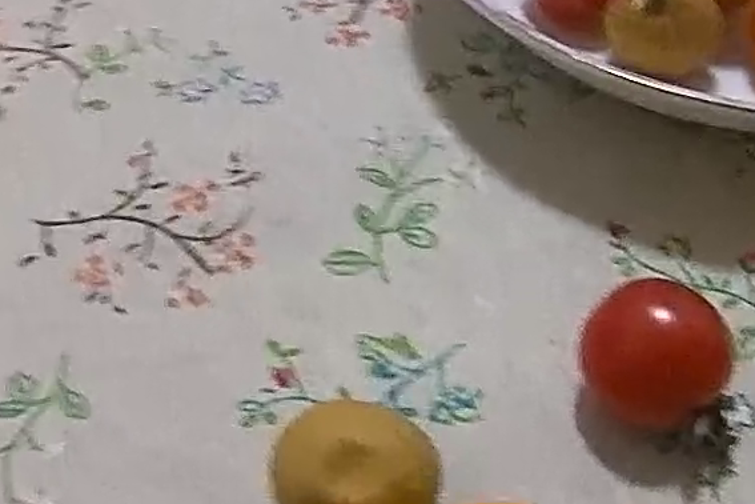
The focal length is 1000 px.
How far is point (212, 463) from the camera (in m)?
0.181
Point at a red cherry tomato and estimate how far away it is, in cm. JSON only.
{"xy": [657, 347], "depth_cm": 17.2}
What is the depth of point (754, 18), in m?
0.221
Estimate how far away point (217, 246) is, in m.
0.209
